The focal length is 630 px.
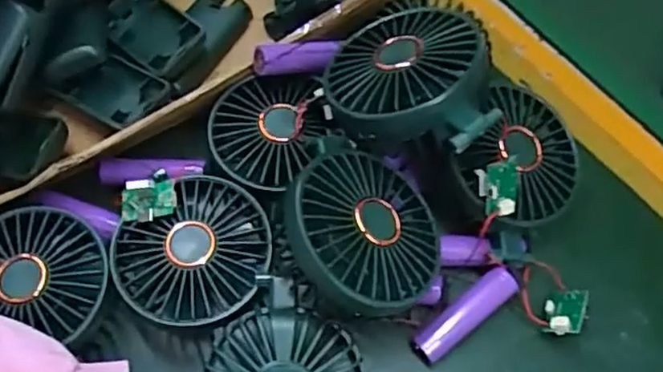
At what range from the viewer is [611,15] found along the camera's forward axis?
518 mm

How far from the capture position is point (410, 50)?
0.34 meters

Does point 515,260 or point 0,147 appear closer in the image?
point 515,260

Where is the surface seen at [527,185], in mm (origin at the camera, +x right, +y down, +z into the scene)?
(114, 0, 363)

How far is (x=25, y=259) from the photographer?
338mm

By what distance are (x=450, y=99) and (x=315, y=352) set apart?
14.2cm

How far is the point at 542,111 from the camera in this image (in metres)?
0.38

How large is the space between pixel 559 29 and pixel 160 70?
32.8 cm

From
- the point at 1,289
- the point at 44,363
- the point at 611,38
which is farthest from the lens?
the point at 611,38

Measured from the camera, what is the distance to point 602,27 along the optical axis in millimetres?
518

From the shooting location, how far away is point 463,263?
0.37 metres

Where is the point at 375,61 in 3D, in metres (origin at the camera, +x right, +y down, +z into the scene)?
(0.024, -0.067, 0.339)

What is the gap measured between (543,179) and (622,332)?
0.10 metres

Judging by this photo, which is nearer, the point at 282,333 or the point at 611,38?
the point at 282,333

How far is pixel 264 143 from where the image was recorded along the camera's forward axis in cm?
37.2

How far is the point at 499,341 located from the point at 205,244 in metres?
0.18

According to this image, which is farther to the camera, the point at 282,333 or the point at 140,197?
the point at 140,197

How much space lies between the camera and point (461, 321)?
34.9cm

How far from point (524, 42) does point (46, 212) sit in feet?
1.12

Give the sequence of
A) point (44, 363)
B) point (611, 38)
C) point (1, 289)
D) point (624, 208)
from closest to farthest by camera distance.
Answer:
point (44, 363) < point (1, 289) < point (624, 208) < point (611, 38)

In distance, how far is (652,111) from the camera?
46.2 centimetres

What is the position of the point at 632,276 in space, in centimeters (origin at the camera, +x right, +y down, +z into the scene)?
(18.1, 5.5, 37.7)

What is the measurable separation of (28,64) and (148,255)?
0.511 ft
